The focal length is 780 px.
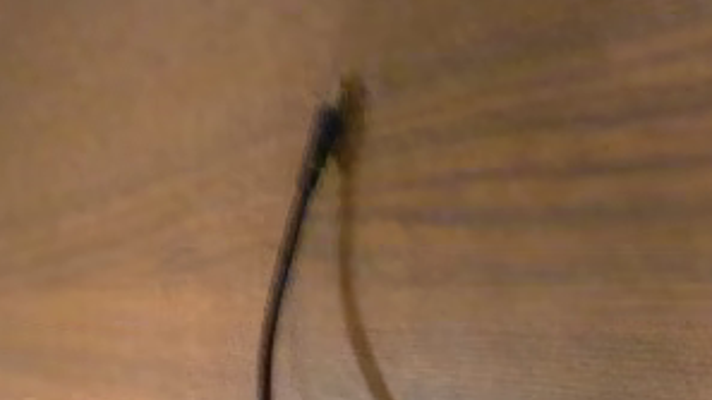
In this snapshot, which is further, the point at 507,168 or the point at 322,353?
the point at 322,353

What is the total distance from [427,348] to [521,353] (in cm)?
3.0

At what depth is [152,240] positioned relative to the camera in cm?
32.1

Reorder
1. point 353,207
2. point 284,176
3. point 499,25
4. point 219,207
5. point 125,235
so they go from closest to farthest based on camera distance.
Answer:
point 499,25, point 353,207, point 284,176, point 219,207, point 125,235

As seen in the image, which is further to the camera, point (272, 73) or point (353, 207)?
point (272, 73)

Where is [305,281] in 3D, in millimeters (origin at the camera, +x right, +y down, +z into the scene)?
(-16, 27, 250)

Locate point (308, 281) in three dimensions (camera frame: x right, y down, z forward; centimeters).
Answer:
(-1.6, 2.6, 24.9)

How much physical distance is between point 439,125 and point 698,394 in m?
0.094

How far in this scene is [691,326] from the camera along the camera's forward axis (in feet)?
0.539

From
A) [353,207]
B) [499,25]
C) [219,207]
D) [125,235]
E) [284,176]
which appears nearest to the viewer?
[499,25]

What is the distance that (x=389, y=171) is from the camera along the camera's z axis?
0.228 meters

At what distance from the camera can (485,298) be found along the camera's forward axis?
20.0 centimetres

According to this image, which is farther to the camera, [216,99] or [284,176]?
[216,99]

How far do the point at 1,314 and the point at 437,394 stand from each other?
0.328m

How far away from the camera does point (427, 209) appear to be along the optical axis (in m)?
0.216

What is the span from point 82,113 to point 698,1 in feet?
0.944

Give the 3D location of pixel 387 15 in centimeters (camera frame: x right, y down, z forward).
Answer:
(0.8, -5.2, 23.3)

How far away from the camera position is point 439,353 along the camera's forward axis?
0.210 metres

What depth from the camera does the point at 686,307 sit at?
0.165m

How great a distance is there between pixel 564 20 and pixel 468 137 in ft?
0.119

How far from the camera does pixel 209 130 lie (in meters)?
0.295

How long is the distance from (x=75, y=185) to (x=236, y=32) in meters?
0.139

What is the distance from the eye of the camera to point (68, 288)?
1.235 feet
